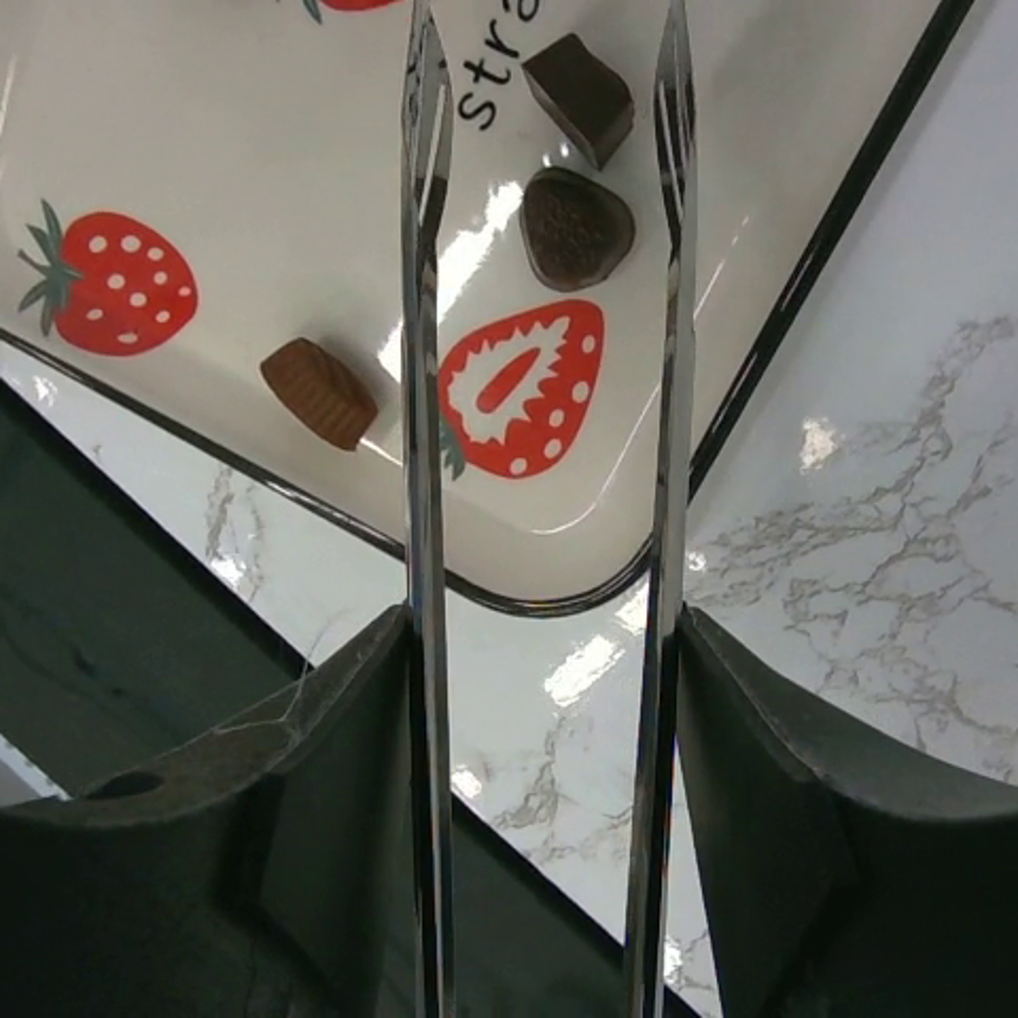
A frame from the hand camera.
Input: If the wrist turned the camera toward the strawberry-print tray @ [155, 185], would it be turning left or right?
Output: left
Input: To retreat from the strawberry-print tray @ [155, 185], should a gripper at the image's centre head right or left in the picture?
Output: right
